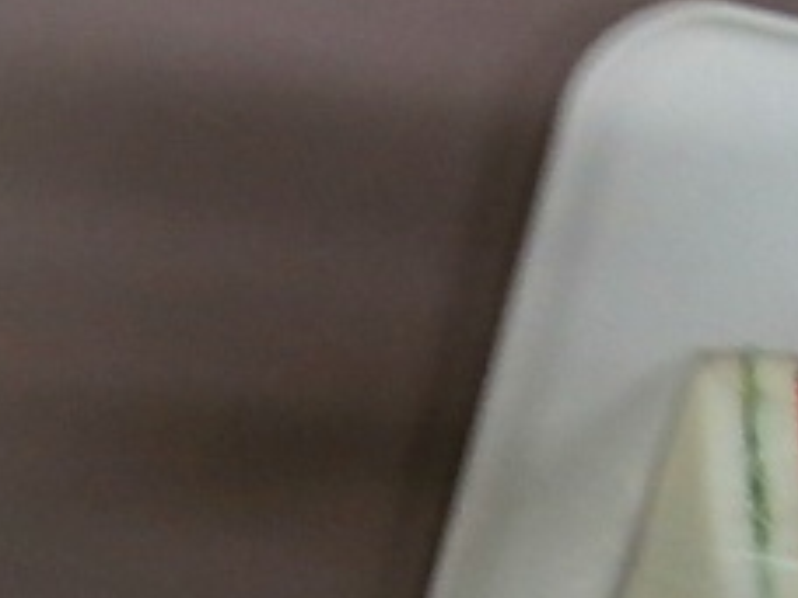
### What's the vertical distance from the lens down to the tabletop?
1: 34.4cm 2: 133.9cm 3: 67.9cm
1

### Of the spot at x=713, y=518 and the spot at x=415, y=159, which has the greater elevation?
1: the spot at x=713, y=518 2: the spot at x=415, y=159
1

